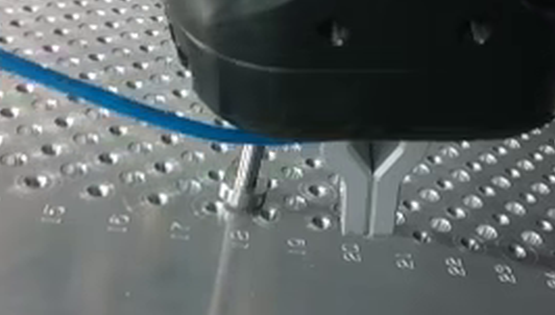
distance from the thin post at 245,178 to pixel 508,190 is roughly 129 mm
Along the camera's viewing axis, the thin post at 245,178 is 230 mm out.
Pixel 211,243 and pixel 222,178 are 40 mm apart.
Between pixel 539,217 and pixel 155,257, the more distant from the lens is pixel 539,217.
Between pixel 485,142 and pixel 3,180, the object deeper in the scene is pixel 485,142.
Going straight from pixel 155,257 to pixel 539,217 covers 167 mm.
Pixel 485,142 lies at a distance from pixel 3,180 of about 221 mm.
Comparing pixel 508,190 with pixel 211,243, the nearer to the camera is pixel 211,243.
